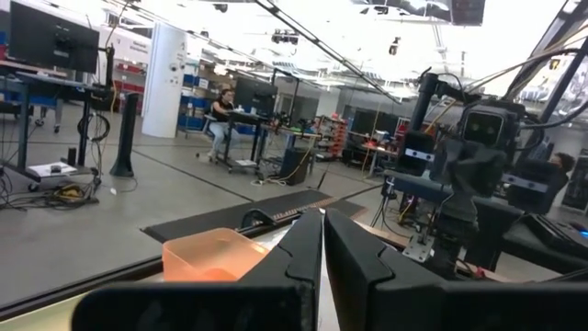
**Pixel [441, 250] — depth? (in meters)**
around 0.658 m

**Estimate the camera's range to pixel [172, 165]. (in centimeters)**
around 456.2 cm

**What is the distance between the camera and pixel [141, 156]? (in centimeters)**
around 457.2 cm

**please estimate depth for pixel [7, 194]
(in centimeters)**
around 244.8 cm

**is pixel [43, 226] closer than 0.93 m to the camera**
no

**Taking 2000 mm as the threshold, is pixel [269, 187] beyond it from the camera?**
yes

